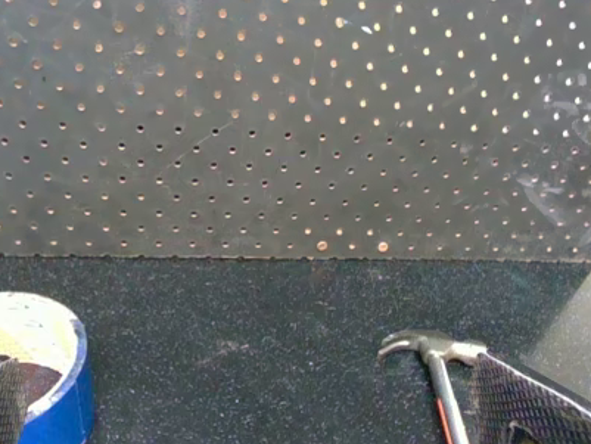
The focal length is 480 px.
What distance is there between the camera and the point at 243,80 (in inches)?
12.46

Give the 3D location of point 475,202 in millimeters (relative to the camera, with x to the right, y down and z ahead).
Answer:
(140, -15, 395)

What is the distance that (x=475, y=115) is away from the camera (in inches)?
14.10

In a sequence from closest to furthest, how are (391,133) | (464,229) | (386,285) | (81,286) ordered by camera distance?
(81,286) → (391,133) → (386,285) → (464,229)

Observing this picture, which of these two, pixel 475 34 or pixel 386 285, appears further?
pixel 386 285

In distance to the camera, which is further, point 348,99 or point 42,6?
point 348,99

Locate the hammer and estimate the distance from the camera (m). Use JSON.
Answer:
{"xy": [442, 373], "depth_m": 0.297}

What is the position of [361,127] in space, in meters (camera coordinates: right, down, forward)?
(0.046, -0.067, 0.347)

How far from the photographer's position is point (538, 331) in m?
0.358

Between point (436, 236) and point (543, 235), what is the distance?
9.4 cm

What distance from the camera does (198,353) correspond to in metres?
0.291

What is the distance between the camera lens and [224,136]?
0.331 m

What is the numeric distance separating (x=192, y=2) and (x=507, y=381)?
27.7cm

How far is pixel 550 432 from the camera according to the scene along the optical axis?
0.078 metres

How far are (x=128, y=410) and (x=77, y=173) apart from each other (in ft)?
0.541

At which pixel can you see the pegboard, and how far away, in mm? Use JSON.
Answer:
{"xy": [223, 108], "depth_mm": 322}

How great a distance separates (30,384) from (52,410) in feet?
0.236

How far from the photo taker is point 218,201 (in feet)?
1.155

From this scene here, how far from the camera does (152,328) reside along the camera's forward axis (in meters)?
0.301

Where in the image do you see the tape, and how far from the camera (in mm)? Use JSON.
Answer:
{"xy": [0, 329], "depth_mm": 243}
